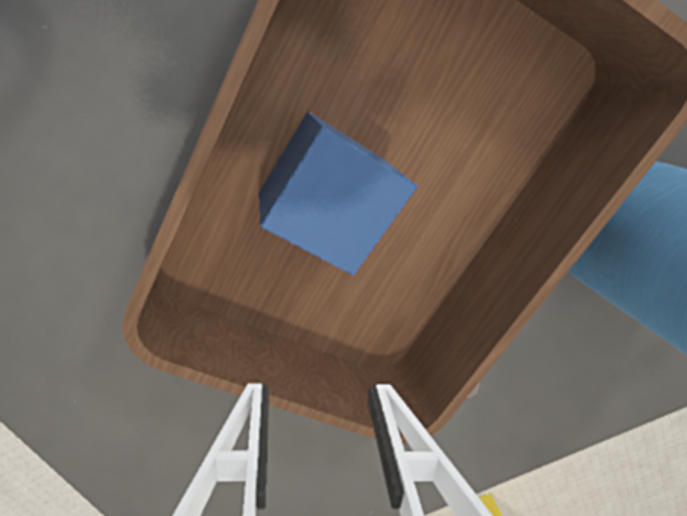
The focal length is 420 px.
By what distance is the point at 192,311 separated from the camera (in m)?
0.22

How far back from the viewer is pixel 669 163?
251mm

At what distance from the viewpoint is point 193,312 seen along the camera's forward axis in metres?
0.22

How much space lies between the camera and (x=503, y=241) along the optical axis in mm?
234

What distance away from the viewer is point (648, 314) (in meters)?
0.21

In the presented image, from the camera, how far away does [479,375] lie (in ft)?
0.72

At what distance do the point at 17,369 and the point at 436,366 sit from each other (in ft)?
0.77

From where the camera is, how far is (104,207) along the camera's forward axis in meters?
0.20

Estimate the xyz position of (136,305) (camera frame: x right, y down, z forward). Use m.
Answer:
(-0.085, 0.019, 0.167)

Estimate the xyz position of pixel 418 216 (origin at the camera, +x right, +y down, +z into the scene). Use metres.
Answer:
(0.039, -0.022, 0.231)

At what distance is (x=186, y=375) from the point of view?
18.7 cm
